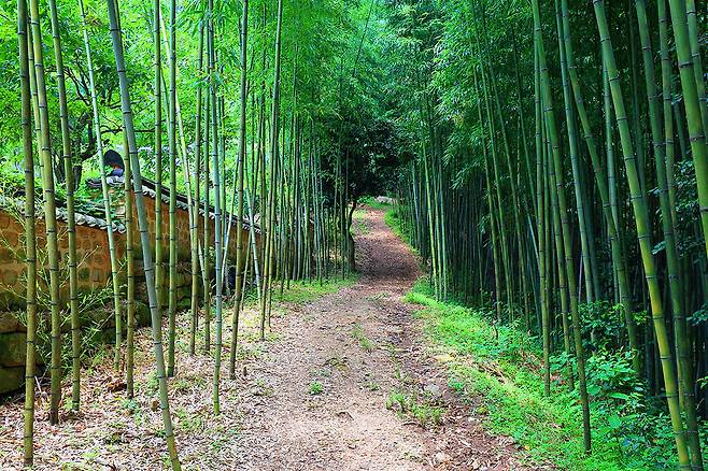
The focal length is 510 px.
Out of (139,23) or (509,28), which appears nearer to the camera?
(509,28)

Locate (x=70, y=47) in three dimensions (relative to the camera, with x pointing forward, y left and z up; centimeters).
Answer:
(536, 299, 198)

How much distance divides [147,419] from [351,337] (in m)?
2.86

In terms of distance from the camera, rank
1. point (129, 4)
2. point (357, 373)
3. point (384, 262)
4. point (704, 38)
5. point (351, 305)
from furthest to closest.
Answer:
1. point (384, 262)
2. point (351, 305)
3. point (129, 4)
4. point (357, 373)
5. point (704, 38)

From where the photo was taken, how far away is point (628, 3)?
11.0ft

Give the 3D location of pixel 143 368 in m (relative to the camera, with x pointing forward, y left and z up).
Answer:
(4.02, 1.66, -1.05)

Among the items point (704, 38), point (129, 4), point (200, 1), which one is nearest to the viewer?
point (704, 38)

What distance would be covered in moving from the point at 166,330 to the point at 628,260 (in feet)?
14.3

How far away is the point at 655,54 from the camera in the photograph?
352 centimetres

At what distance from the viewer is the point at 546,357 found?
12.2 feet

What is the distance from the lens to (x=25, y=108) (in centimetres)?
236

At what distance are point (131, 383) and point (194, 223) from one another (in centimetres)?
141

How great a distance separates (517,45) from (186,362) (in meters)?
4.19

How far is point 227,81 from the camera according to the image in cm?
439

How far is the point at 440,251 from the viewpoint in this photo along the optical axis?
8812 mm

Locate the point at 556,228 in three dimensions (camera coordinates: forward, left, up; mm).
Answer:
(3100, -1234, 43)

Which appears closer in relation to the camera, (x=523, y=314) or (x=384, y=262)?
(x=523, y=314)

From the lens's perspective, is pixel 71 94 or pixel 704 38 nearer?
pixel 704 38

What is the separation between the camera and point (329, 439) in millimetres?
3141

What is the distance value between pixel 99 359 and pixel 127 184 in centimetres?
171

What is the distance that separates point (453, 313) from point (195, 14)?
4798mm

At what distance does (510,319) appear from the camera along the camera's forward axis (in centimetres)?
573

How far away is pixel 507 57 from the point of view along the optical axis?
203 inches
